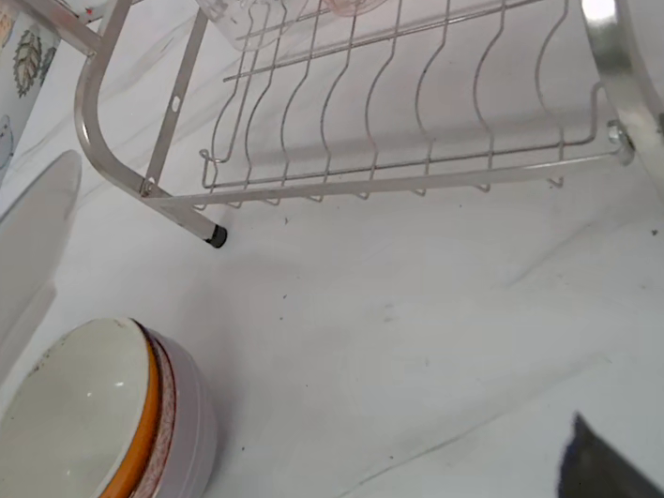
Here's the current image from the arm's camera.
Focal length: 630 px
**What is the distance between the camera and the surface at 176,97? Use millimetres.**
The camera is 446 millimetres from the surface at 176,97.

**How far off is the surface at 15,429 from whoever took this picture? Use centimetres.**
About 39.0 centimetres from the camera.

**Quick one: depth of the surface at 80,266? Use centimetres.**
The camera is 59.1 centimetres from the surface at 80,266.

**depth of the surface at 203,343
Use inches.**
The depth is 18.3 inches.

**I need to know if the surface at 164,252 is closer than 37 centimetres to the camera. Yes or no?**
no

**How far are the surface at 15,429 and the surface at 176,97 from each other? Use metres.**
Around 0.227 metres, point to point.

